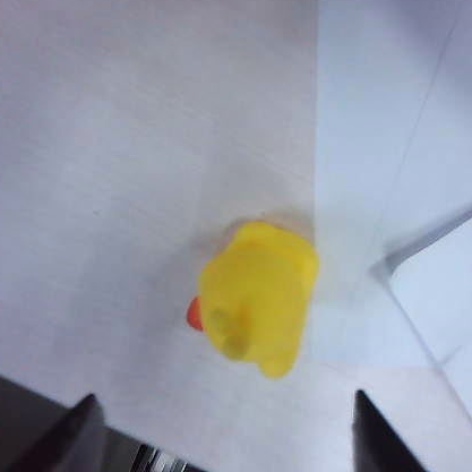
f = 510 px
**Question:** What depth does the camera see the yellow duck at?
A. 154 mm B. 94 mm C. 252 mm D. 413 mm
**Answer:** A

